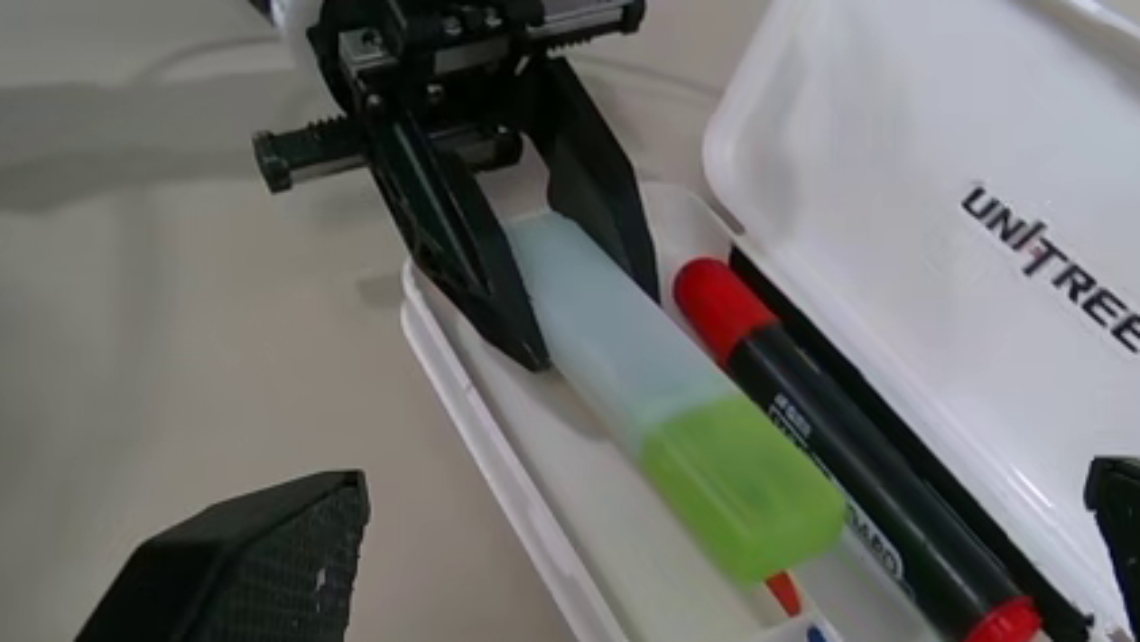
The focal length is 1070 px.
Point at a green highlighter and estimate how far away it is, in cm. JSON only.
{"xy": [754, 499], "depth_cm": 21.9}
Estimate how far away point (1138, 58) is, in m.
0.222
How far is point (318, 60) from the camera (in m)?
0.265
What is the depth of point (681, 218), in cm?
32.1
